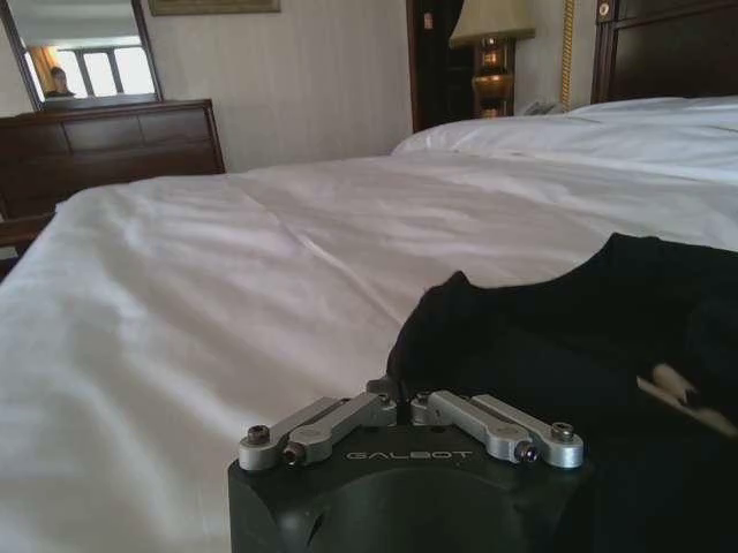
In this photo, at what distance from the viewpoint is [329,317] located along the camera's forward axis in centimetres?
36.9

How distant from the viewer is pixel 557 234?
52.5 cm

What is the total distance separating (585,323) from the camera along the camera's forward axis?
0.948 feet

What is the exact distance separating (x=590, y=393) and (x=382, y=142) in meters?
3.594

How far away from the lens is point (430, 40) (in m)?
3.325

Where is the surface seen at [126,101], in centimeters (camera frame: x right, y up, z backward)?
(-149.9, 110.7, -275.4)

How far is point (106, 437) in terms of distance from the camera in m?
0.252

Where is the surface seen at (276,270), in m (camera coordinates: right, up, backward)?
(-0.101, 0.013, -0.483)

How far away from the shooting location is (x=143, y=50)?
2710 millimetres

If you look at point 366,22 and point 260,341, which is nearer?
point 260,341

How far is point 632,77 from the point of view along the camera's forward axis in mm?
1896

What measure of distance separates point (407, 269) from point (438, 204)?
0.876ft

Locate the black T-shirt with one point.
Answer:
(543, 335)

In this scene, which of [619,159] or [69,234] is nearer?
[69,234]

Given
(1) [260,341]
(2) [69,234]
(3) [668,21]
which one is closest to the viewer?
(1) [260,341]

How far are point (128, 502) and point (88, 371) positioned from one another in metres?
0.144

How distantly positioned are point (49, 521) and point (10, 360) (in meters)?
0.204

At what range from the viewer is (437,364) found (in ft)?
0.697
